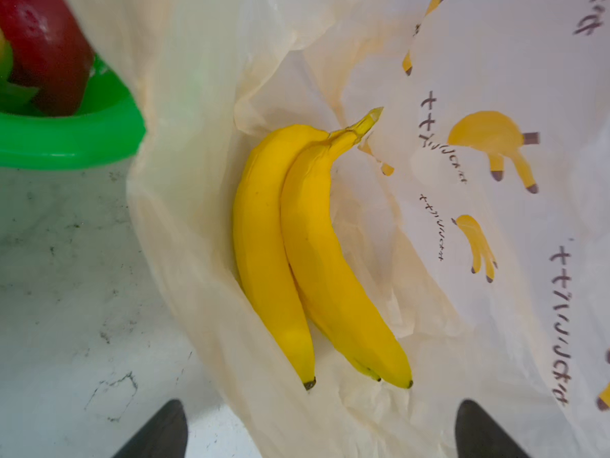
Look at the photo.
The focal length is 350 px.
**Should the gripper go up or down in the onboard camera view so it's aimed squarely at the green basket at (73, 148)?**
Up

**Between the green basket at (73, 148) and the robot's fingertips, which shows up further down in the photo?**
The robot's fingertips

